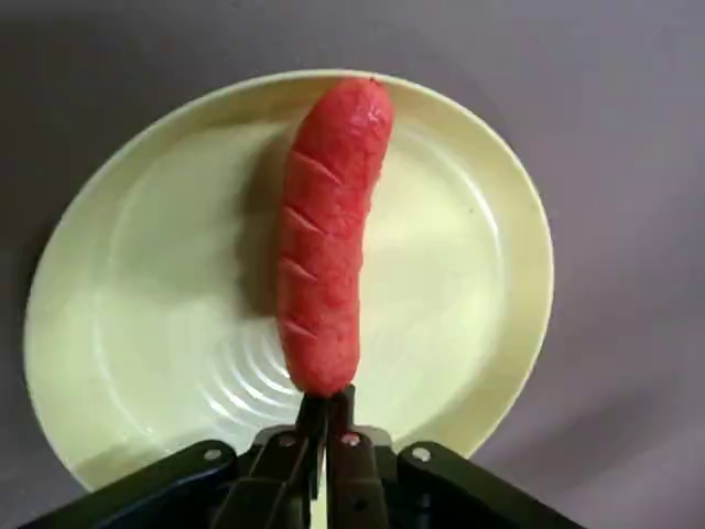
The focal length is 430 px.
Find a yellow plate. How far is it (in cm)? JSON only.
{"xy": [152, 353], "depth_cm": 14.6}
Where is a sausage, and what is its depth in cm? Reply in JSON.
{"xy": [336, 154], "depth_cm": 11.5}
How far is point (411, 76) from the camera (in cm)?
14.1
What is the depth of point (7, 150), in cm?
11.5
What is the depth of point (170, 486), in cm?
9.2
